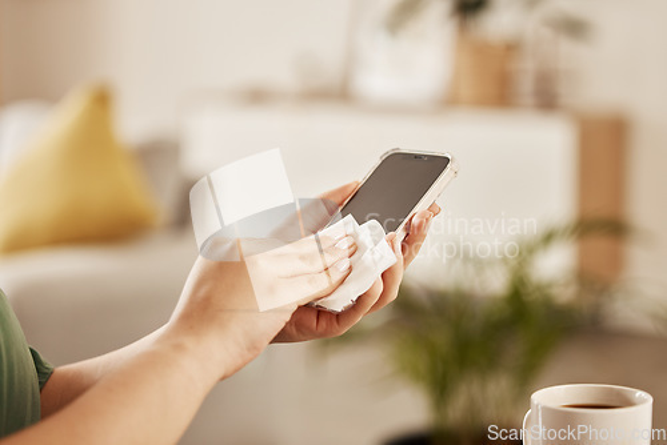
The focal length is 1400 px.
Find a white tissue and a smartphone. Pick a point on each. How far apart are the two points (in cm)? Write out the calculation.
White tissue: at (360, 263), depth ≈ 119.7 cm
Smartphone: at (400, 188), depth ≈ 129.8 cm
Offset across the image ≈ 7.7 cm
Depth offset = 129.8 − 119.7 = 10.1 cm
Distance = √(offset across the image² + depth offset²) = √(7.7² + 10.1²) = 12.7 cm
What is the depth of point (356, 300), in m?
1.208
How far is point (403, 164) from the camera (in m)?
1.338
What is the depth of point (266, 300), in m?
1.152
